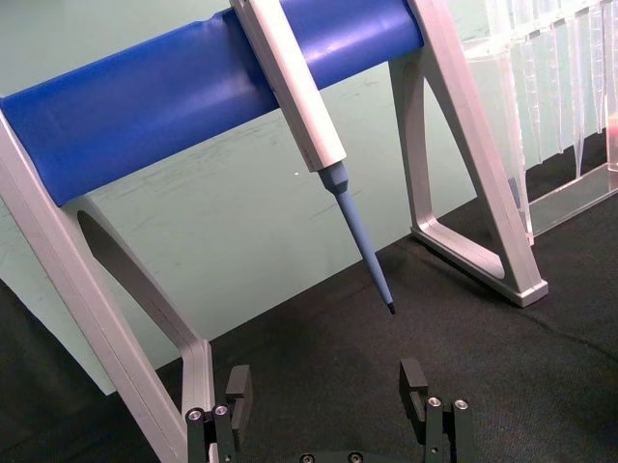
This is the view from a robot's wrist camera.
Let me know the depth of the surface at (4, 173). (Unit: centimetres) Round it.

Approx. 22 centimetres.

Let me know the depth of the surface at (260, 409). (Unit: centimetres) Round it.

Approx. 31 centimetres.

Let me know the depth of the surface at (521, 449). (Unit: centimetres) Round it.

Approx. 21 centimetres.

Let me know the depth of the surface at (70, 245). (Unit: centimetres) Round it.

Approx. 23 centimetres.

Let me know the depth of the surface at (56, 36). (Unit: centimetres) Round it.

Approx. 52 centimetres.

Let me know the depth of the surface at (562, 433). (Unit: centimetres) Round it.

Approx. 21 centimetres.

